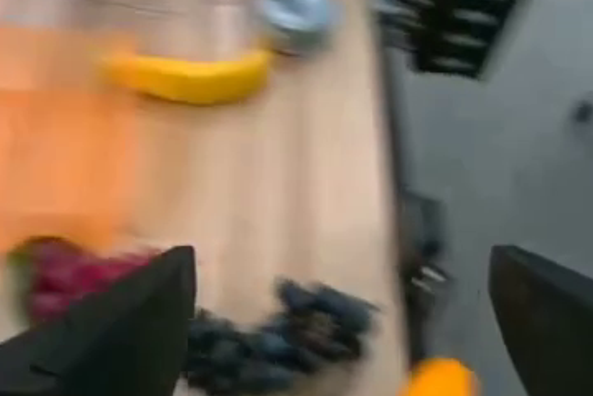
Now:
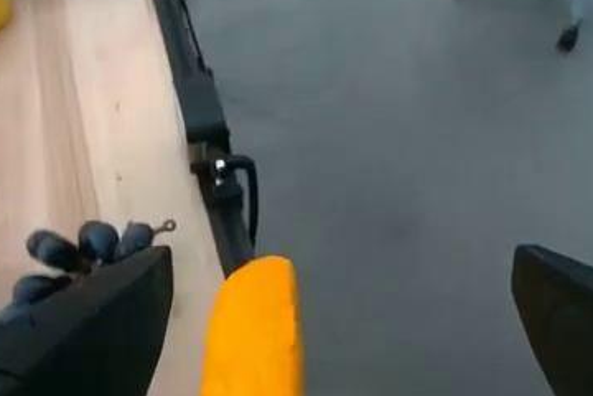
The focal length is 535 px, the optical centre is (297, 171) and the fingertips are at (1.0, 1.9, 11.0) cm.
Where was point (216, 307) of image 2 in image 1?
[415, 390]
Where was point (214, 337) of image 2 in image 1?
out of view
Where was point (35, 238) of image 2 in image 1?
[282, 284]
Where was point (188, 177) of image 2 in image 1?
[390, 269]
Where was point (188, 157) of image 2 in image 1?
[395, 254]
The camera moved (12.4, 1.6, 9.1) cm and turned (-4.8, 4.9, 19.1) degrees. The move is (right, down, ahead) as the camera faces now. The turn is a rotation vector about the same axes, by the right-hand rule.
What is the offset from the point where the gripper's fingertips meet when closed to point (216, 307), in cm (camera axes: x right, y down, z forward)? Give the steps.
In image 1: (415, 390)
Lens distortion: small
Corrected for the turn = (415, 390) rotated by (4.8, -4.9, -19.1) degrees = (421, 296)
Parallax in x = 421 - 216 = 205 px
Pixels from centre = 421 - 297 = 124 px
Depth = (focal length * move right - pixels from centre * move ahead) / parallax = (535 * 12.4 - 124 * 9.1) / 205 = (6634 - 1128.4) / 205 = 5505.6 / 205 = 26.9 cm
Right of the camera = (x - centre x) * depth / focal length = (216 - 297) * 26.9 / 535 = -4.1 cm
Down from the camera = (y - centre y) * depth / focal length = (307 - 171) * 26.9 / 535 = 6.8 cm
Offset = (right, down, depth) - fingertips = (-4.1, 6.8, 26.9) - (1.0, 1.9, 11.0) = (-5.1, 4.9, 15.9) cm
Between the fingers? no
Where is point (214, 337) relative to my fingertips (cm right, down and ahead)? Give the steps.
In image 1: out of view, so can't triangulate
Estimated depth: about 25.9 cm
Right of the camera = (x - centre x) * depth / focal length = (214 - 297) * 25.9 / 535 = -4.0 cm
Down from the camera = (y - centre y) * depth / focal length = (337 - 171) * 25.9 / 535 = 8.0 cm
Offset = (right, down, depth) - fingertips = (-4.0, 8.0, 25.9) - (1.0, 1.9, 11.0) = (-5.0, 6.1, 14.9) cm
Between the fingers? no
